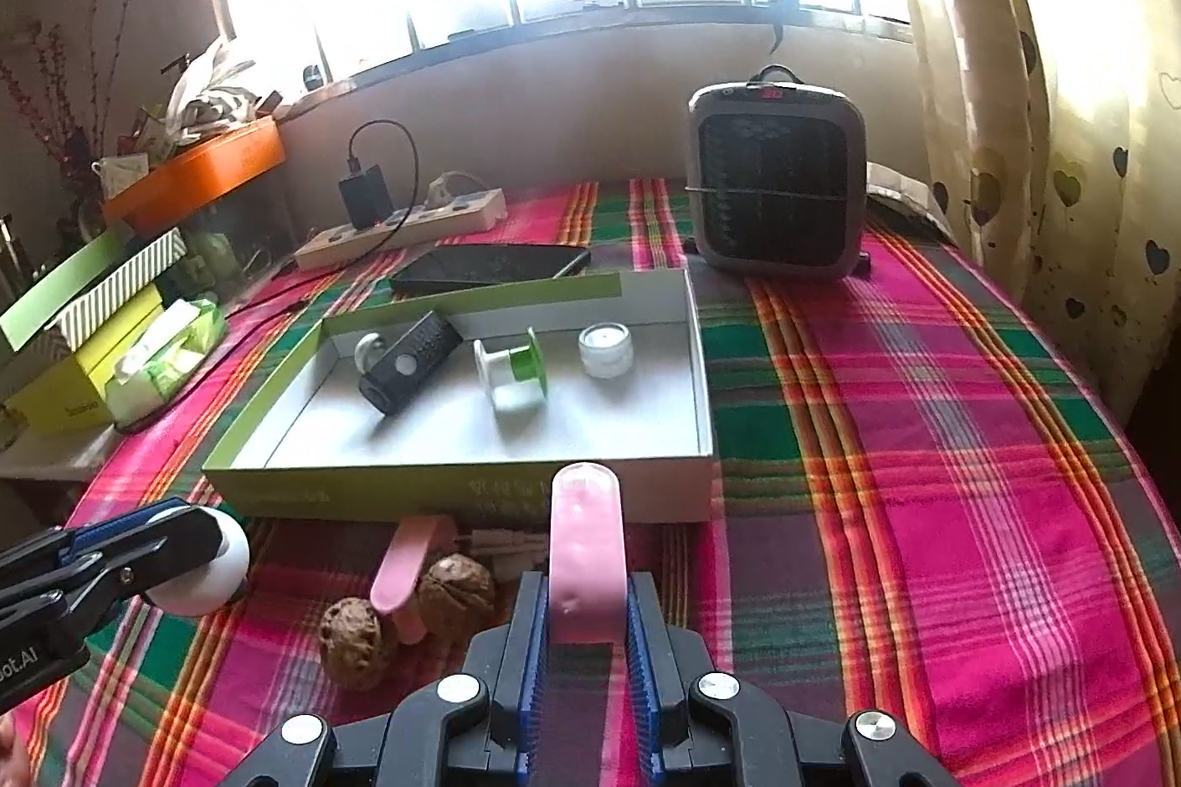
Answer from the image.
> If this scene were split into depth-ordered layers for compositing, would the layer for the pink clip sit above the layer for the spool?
yes
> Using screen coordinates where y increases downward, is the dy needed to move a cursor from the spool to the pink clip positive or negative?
positive
